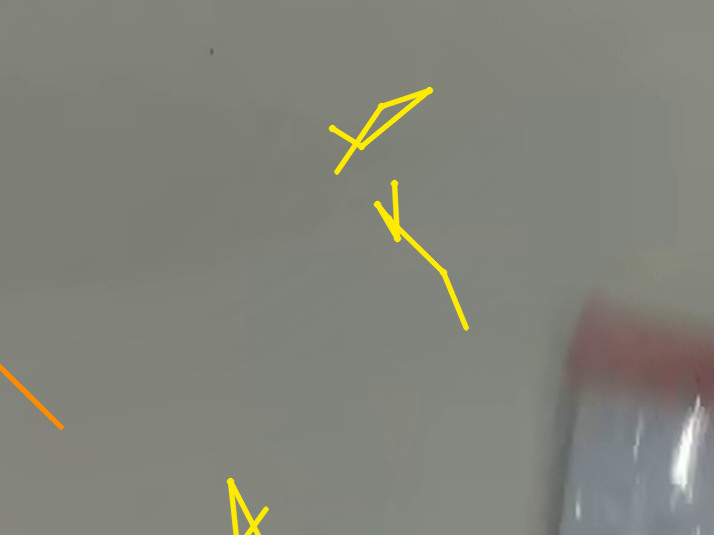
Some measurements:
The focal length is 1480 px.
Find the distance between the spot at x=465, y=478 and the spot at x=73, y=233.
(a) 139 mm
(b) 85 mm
a

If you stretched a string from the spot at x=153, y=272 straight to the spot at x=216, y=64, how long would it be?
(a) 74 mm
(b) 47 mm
a

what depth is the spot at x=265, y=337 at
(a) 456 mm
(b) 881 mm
a

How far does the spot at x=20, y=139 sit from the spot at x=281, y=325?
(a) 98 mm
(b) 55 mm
a

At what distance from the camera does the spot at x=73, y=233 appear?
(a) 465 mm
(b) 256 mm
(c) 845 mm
a

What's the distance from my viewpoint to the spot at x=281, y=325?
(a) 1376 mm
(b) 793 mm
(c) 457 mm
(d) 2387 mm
c

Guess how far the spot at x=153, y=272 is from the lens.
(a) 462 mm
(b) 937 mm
a

